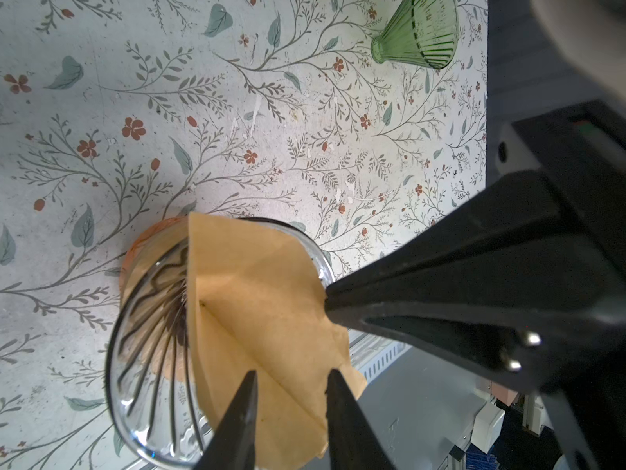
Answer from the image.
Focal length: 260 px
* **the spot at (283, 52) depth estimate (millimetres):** 280
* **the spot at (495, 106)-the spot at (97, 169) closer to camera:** spot at (97, 169)
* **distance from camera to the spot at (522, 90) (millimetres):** 595
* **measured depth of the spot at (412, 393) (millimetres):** 542
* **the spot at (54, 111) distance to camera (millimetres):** 174
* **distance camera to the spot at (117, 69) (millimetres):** 194
